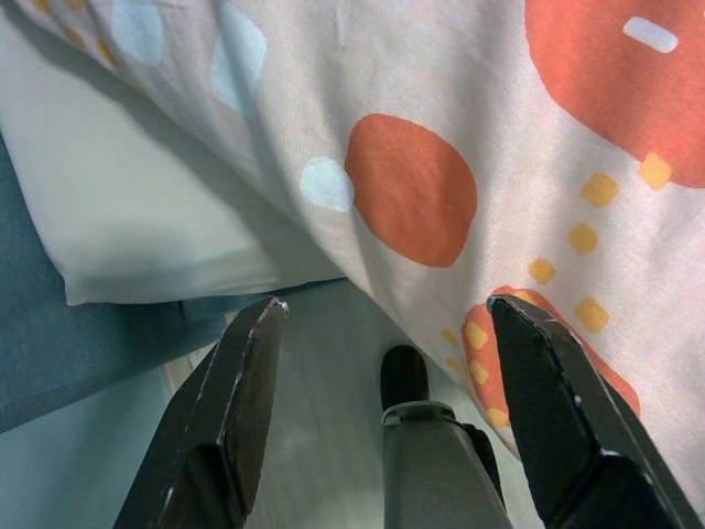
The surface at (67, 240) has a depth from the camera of 14.4in.
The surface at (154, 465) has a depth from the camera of 2.6in.
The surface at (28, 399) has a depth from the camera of 13.2in.
